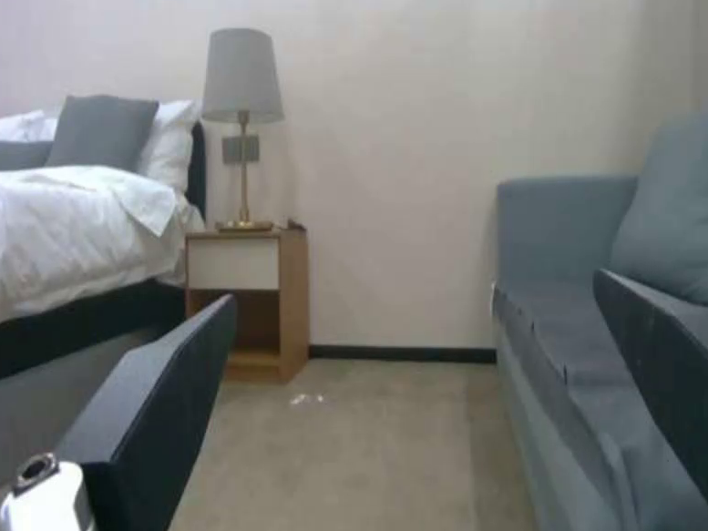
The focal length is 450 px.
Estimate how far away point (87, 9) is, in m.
2.081
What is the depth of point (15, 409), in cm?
109.0
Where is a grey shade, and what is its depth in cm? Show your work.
Position in the image: (242, 76)
Edge pixels: (206, 75), (276, 75)
Size in the image = 276 - 206 = 70 px
Actual size: about 26.4 cm
Depth = focal length * actual size / size in the image = 450 * 26.4 / 70 = 169.7 cm
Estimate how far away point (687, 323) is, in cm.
9.5
